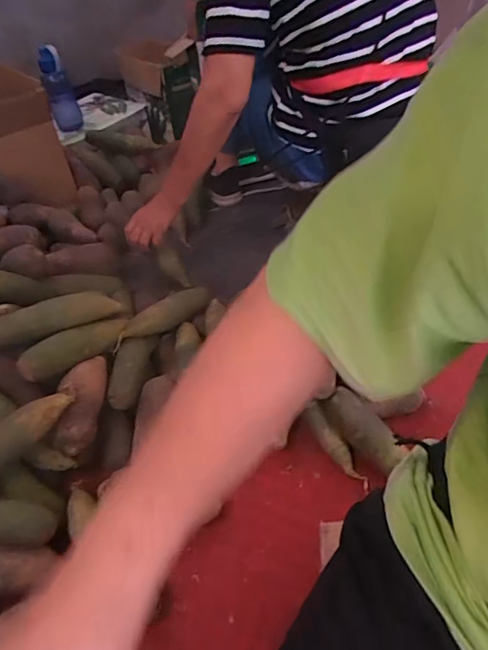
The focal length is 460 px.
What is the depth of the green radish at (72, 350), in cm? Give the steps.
Edge pixels: (20, 373), (127, 319)
True size ≈ 18.4 cm
Apparent size = √((127 − 20)² + (373 − 319)²) = 120 px
Distance from the camera = focal length × true size / apparent size = 460 × 18.4 / 120 = 70.5 cm
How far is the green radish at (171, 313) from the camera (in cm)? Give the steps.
Edge pixels: (125, 338), (208, 290)
True size ≈ 16.8 cm
Apparent size = √((208 − 125)² + (338 − 290)²) = 96 px
Distance from the camera = focal length × true size / apparent size = 460 × 16.8 / 96 = 80.5 cm
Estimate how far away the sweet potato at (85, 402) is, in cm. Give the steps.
Edge pixels: (95, 356), (73, 458)
True size ≈ 15.2 cm
Apparent size = √((95 − 73)² + (458 − 356)²) = 104 px
Distance from the camera = focal length × true size / apparent size = 460 × 15.2 / 104 = 67.2 cm
